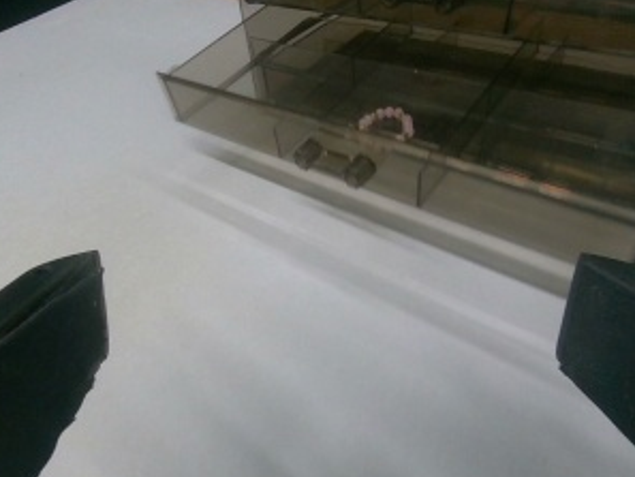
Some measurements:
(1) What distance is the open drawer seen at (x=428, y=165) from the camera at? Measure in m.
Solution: About 0.171 m.
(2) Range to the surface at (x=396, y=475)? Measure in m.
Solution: It's about 0.149 m away.
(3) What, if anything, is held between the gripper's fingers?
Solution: The gripper isn't holding anything; its fingers are apart with nothing between them.
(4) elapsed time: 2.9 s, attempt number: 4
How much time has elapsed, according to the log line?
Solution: The elapsed time is 2.9 s.
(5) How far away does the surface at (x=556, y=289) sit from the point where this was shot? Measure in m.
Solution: Its depth is about 0.196 m.
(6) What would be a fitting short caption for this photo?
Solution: A pink beaded ring in a see-through drawer.
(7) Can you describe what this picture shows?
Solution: Two dark gripper fingers reach over a white surface toward a smoky transparent drawer unit with compartments, where a ring of pink beads sits inside an open drawer.
